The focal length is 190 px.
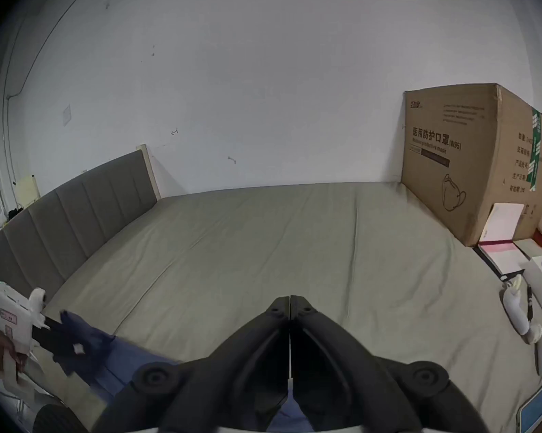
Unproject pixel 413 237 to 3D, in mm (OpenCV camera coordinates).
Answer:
(428, 63, 476)

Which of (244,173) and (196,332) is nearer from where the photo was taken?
(196,332)

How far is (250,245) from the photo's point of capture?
572 mm

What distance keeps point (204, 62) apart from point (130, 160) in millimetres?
692

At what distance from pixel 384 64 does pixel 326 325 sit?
1.103 metres

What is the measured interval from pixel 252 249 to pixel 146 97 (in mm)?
1161

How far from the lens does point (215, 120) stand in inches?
36.66

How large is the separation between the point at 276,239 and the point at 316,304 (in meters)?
0.258

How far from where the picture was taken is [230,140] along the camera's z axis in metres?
0.973

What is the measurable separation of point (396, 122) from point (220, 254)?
3.282 feet

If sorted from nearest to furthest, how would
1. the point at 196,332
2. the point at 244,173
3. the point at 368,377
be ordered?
the point at 368,377 < the point at 196,332 < the point at 244,173

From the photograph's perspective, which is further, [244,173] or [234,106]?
[244,173]

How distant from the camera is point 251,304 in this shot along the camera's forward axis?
380mm

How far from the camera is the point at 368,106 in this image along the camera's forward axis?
2.517 feet

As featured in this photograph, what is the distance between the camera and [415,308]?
0.286 m

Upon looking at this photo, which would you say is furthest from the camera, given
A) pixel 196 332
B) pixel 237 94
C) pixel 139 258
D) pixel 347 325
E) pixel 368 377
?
pixel 237 94

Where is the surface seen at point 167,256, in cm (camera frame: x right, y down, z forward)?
(-34.1, 12.8, 57.4)

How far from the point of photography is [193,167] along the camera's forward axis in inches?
42.60

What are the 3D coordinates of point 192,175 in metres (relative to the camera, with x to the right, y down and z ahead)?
(-0.482, -0.250, 1.109)

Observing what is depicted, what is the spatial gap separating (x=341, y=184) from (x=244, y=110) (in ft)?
2.039

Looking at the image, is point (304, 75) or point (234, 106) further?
point (234, 106)

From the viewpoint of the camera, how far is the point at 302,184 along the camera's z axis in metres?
1.003

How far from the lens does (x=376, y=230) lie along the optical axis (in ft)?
1.785
